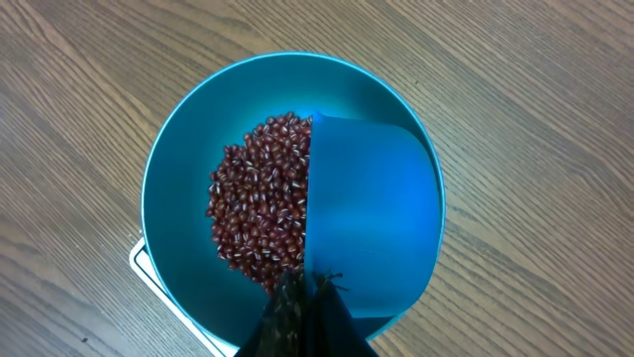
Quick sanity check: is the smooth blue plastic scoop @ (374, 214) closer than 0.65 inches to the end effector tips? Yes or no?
No.
